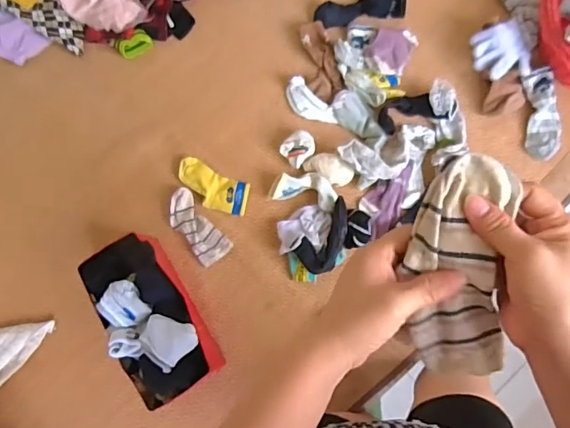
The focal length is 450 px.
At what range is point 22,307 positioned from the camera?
34.14 inches

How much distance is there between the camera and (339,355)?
0.327m

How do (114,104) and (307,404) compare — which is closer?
(307,404)

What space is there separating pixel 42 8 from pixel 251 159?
0.562 meters

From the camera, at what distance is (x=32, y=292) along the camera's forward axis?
33.82 inches

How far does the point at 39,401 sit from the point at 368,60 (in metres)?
0.886

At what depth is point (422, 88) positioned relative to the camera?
0.877 meters

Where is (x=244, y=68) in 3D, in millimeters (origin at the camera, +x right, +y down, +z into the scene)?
(-82, -293, 919)

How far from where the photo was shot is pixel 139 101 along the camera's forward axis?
958mm

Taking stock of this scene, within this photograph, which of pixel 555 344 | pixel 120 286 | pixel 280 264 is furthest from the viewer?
pixel 280 264

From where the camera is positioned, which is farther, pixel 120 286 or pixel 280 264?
pixel 280 264

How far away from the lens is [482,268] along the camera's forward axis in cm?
32.7

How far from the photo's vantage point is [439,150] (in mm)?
820

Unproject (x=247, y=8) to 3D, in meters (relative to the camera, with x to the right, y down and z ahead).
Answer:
(-0.077, -0.418, 0.924)

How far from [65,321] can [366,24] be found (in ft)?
2.682

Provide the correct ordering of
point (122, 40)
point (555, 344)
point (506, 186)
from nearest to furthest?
point (555, 344), point (506, 186), point (122, 40)

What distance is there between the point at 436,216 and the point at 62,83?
919 millimetres

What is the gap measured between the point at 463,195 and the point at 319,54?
63.2cm

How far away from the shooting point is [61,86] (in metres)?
0.979

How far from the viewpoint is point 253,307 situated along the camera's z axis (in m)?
0.845

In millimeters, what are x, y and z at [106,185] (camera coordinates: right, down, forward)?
(-359, -58, 918)

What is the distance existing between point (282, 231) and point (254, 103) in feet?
0.878

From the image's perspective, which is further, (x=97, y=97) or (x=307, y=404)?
(x=97, y=97)
